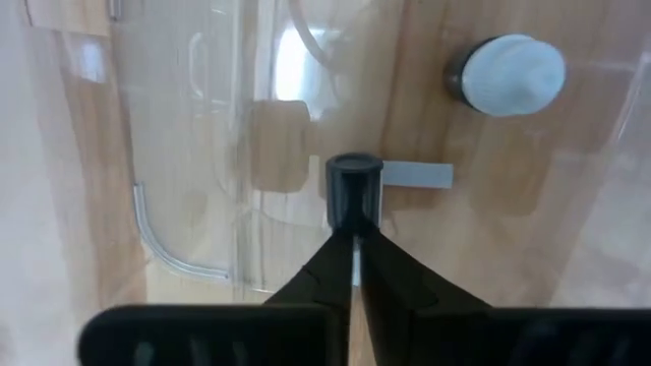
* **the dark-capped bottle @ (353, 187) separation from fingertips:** 0.02 metres
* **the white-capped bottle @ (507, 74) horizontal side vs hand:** Right
